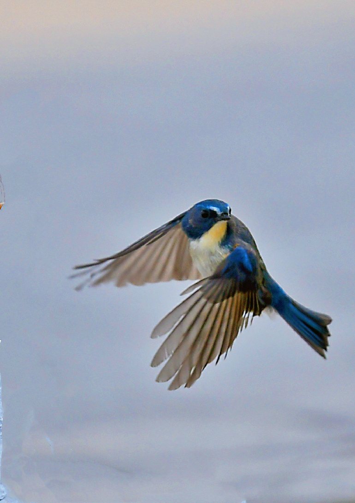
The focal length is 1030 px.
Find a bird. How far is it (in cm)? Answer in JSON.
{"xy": [211, 289], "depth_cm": 60.4}
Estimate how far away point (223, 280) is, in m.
0.61
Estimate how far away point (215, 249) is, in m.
0.64
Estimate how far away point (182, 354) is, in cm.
57.1
